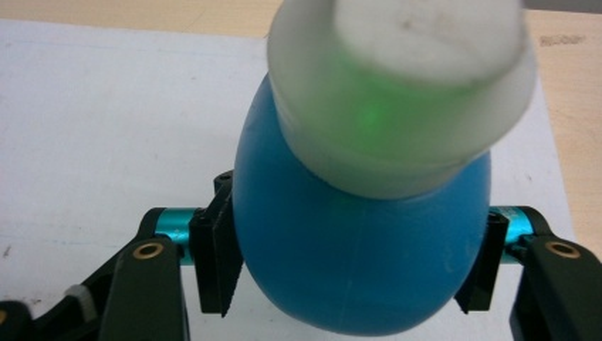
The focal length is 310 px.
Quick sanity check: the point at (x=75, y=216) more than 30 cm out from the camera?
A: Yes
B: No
B
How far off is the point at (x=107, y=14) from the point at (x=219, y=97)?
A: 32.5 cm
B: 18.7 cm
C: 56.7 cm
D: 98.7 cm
B
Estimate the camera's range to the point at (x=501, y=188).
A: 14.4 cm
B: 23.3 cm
B
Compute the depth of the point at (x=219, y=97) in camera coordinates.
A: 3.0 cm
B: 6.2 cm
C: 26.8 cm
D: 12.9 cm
C
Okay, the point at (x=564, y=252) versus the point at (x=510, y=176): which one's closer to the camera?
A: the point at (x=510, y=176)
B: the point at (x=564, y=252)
B
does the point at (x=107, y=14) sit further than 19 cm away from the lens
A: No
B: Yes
B
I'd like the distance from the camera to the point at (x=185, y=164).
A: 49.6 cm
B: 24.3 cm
B
